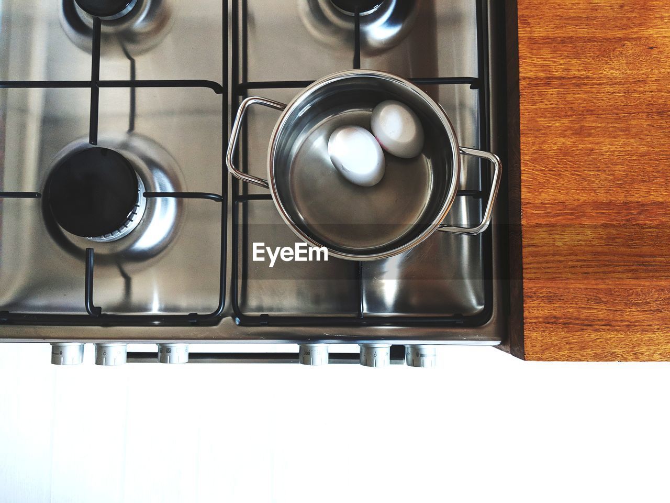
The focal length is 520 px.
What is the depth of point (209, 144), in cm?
49.4
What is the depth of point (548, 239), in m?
0.423
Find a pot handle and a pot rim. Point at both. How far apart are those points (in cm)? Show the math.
Pot handle: at (237, 134), depth ≈ 44.9 cm
Pot rim: at (420, 95), depth ≈ 42.0 cm
Difference in the image plane ≈ 15.5 cm
Depth difference = 44.9 - 42.0 = 2.9 cm
Total distance = √(difference in the image plane² + depth difference²) = √(15.5² + 2.9²) = 15.8 cm
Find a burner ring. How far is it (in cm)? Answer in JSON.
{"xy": [96, 194], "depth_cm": 45.8}
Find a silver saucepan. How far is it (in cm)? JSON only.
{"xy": [346, 200], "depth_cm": 46.7}
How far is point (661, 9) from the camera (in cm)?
42.3
